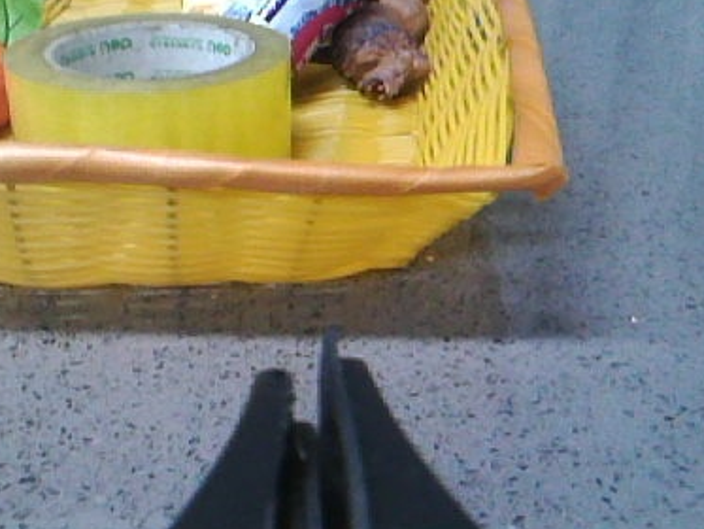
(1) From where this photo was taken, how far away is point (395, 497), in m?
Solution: 0.084 metres
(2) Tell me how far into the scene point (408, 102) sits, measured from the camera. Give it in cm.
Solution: 43.5 centimetres
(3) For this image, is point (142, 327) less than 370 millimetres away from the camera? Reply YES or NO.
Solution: YES
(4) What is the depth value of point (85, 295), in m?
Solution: 0.304 metres
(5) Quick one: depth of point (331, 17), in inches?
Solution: 17.0 inches
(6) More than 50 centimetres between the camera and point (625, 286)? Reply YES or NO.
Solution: NO
